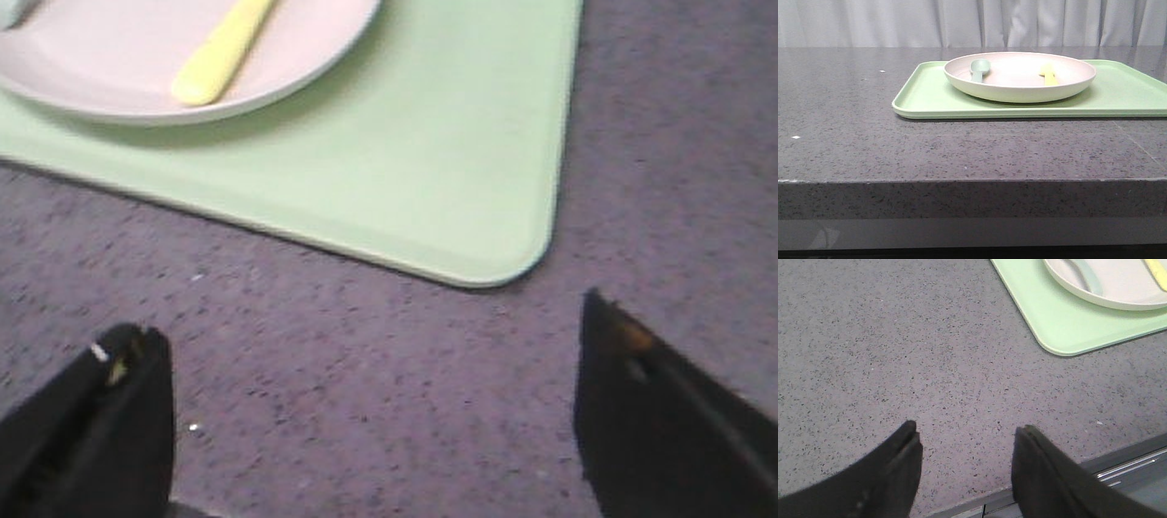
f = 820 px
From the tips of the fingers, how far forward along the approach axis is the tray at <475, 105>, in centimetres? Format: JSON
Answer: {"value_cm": 27.8}
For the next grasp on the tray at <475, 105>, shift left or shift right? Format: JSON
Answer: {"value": "right"}
